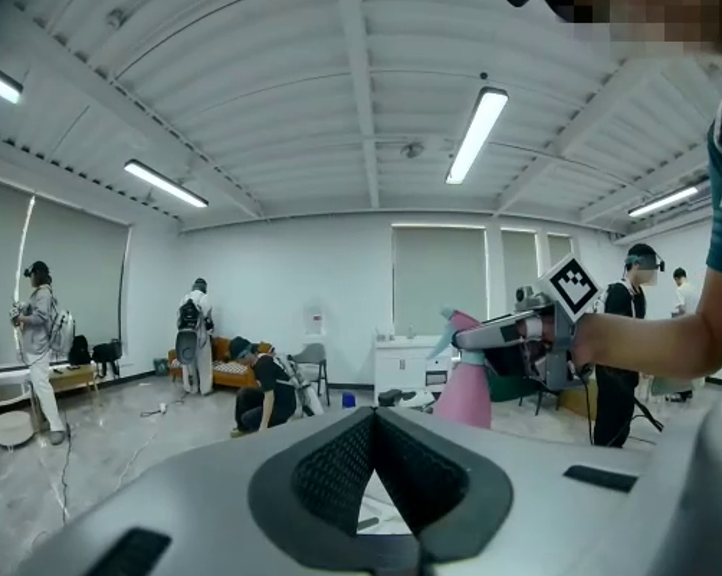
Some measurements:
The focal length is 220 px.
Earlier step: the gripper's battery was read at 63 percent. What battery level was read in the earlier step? 63 percent
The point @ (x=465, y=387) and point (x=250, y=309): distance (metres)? 3.73 metres.
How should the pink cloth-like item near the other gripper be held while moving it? Grip it firmly but gently
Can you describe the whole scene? The view looks past dark gripper jaws into a white room with a ribbed ceiling, long lights and covered windows. Several people with headgear are spread around the room, one of them crouching near an orange sofa. On the right, an arm extends a second device with a black-and-white square marker on it, next to something pink.
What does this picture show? A wide-angle view from a gripper shows several people wearing headgear and backpacks working in a bright white room.
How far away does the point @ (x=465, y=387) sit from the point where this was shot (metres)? 0.22 metres.
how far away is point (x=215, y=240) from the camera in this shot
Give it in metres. 3.64 metres.
